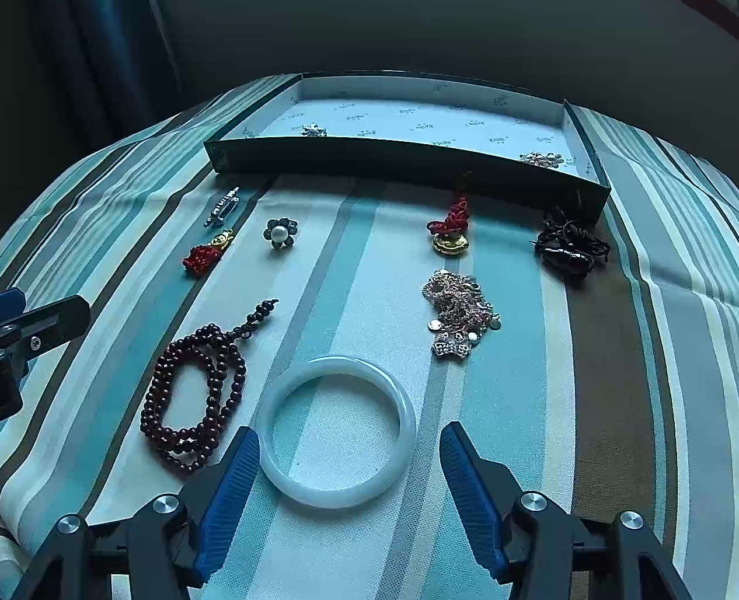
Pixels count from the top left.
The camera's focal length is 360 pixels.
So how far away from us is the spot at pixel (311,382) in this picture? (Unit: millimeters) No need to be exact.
About 163 mm.
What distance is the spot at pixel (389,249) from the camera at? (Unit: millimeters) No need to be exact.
About 216 mm.
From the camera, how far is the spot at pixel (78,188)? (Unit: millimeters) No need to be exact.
About 362 mm.
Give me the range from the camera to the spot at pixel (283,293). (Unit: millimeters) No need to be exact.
About 198 mm.
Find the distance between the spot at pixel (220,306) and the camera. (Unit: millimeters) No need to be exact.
About 196 mm.
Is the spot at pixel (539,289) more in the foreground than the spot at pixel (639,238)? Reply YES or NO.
YES.
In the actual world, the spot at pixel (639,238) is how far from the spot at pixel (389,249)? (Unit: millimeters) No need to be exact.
About 200 mm.
